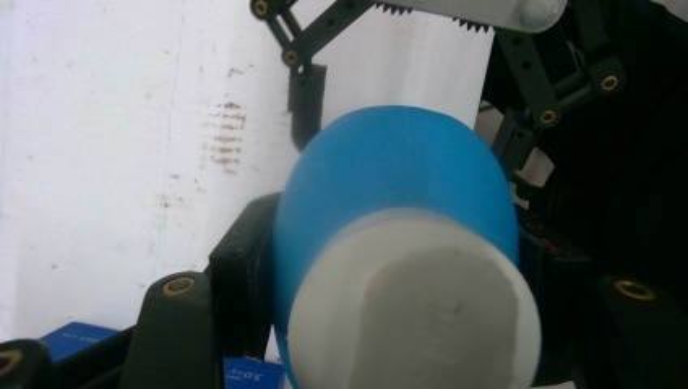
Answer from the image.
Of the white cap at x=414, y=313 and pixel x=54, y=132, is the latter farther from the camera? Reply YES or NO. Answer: YES
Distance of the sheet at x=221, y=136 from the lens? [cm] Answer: 35.8 centimetres
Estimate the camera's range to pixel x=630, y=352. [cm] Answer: 5.3 centimetres
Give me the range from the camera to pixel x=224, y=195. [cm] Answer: 36.5 centimetres
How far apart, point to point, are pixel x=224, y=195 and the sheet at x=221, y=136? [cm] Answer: 6.0 centimetres
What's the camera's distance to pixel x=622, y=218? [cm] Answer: 39.8 centimetres
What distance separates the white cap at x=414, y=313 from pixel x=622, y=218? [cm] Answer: 45.9 centimetres
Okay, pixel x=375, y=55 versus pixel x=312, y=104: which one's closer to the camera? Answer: pixel x=312, y=104
